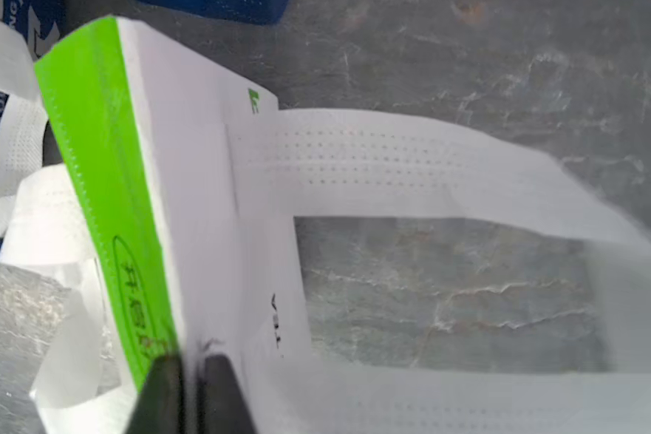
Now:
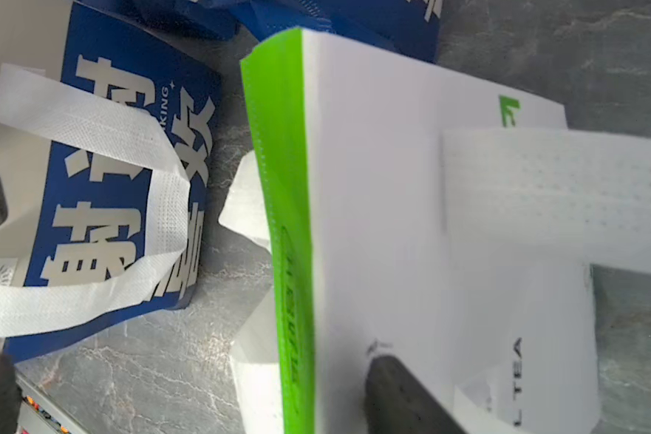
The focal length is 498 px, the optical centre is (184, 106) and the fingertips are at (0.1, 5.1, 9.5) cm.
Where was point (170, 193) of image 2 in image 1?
[25, 125]
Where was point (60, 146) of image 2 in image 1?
out of view
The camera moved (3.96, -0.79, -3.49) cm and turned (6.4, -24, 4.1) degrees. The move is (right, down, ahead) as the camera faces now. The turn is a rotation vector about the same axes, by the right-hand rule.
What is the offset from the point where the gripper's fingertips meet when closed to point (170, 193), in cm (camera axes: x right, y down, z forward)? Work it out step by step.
In image 1: (25, 125)
Lens distortion: small
Without the rotation = (25, 125) rotated by (-6.4, 24, -4.1) degrees = (242, 184)
Disparity in x = 242 - 170 = 72 px
Pixels from centre = 242 - 184 = 58 px
Depth = (focal length * move right - pixels from centre * move ahead) / disparity = (498 * 3.96 - 58 * (-3.49)) / 72 = (1972.08 - (-202.42)) / 72 = 2174.5 / 72 = 30.2 cm
Right of the camera ≈ -0.9 cm
Down from the camera ≈ 4.9 cm
Offset = (right, down, depth) - fingertips = (-0.9, 4.9, 30.2) - (0.1, 5.1, 9.5) = (-1.0, -0.2, 20.7) cm
Is that point where the fingertips would close? no
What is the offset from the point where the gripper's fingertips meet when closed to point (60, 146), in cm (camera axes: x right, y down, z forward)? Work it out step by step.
In image 1: out of view, so can't triangulate
Depth ≈ 28.2 cm
Right of the camera ≈ -7.0 cm
Down from the camera ≈ 2.1 cm
Offset = (right, down, depth) - fingertips = (-7.0, 2.1, 28.2) - (0.1, 5.1, 9.5) = (-7.1, -3.0, 18.7) cm
Is that point where the fingertips would close? no
